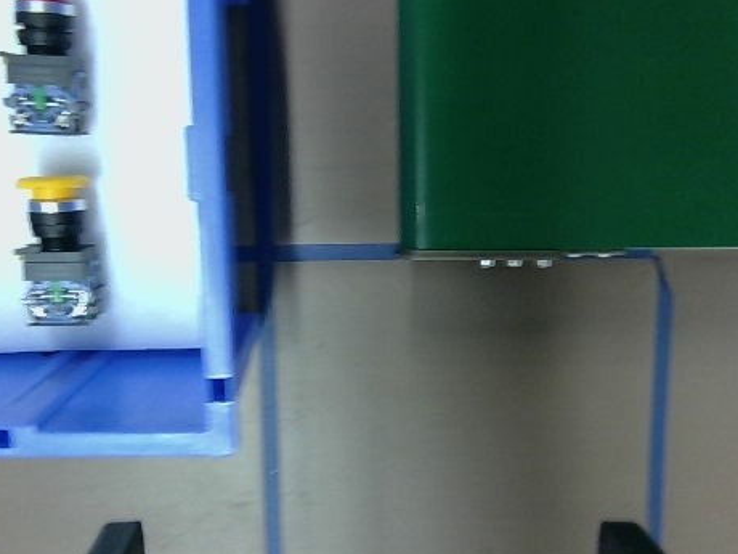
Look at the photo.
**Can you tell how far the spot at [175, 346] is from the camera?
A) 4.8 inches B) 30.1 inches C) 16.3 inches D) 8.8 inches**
C)

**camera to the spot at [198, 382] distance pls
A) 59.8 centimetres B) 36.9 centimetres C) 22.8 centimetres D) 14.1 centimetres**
B)

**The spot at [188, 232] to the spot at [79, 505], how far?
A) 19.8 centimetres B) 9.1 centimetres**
A)

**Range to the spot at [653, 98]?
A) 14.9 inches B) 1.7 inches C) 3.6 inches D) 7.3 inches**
A)

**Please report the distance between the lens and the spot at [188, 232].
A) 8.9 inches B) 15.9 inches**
B)

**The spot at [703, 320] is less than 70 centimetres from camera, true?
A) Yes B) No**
A)

